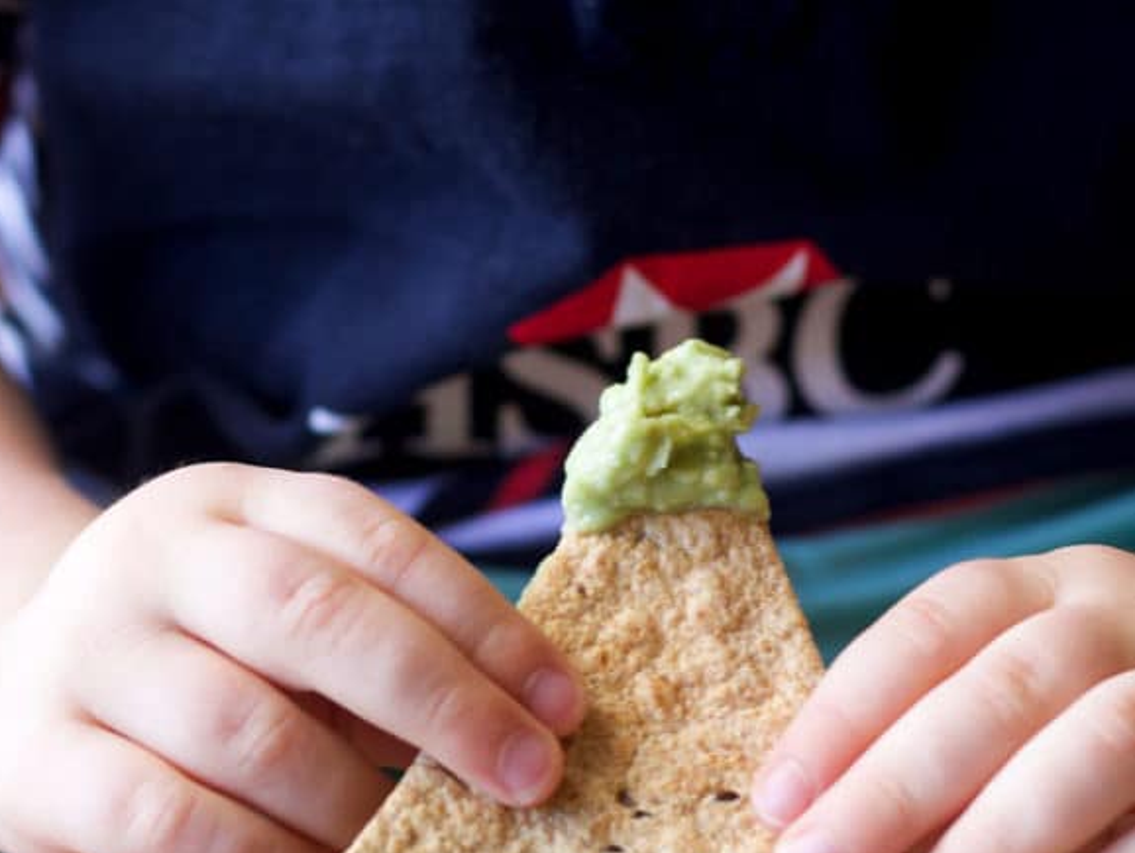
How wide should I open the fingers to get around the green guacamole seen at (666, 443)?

3.0 cm

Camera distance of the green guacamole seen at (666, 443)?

36.2 cm

